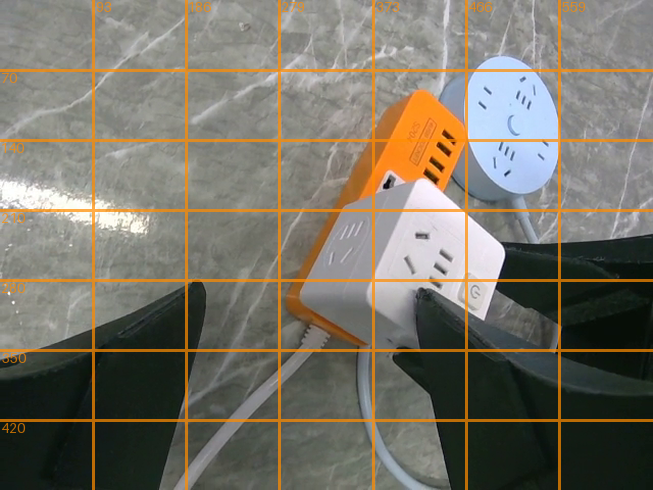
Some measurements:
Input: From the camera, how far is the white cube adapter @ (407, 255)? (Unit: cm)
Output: 15.3
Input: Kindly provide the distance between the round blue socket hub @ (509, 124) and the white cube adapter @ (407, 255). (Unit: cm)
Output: 18.7
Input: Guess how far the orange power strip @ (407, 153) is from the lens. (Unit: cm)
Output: 23.9
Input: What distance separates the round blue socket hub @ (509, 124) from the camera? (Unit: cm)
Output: 28.2
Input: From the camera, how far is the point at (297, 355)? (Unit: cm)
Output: 22.7
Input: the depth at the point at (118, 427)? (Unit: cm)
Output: 8.9
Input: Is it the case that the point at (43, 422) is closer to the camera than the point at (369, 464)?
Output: yes
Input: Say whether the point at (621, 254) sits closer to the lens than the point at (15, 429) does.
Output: no
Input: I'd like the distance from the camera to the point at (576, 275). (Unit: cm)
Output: 17.9
